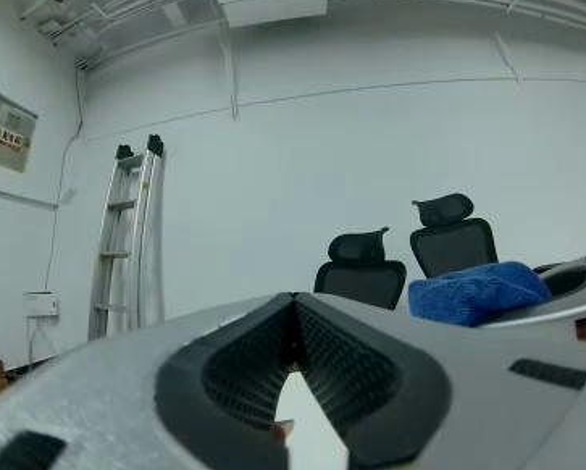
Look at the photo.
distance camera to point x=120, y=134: 191 cm
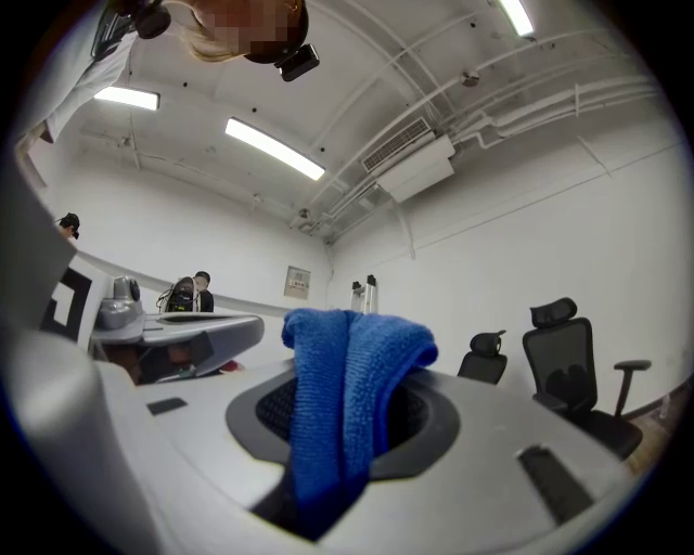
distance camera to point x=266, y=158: 208 cm
